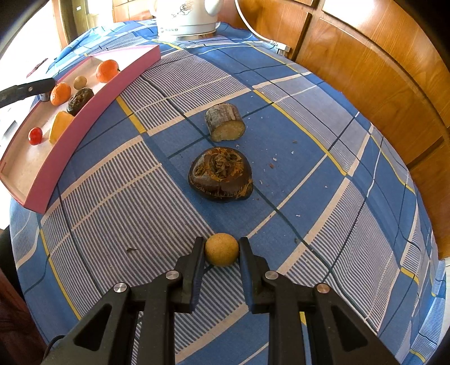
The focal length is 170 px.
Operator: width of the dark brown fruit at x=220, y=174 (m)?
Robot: Best guess: 0.048 m.
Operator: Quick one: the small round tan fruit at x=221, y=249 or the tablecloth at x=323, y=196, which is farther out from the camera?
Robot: The tablecloth.
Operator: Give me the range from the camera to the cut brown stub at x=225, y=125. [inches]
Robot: 5.5 in or so.
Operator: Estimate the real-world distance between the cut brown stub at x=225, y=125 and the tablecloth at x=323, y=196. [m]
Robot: Just about 0.118 m.
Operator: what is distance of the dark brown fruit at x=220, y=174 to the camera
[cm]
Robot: The depth is 12.2 cm.
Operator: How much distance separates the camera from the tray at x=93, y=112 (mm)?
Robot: Roughly 139 mm.
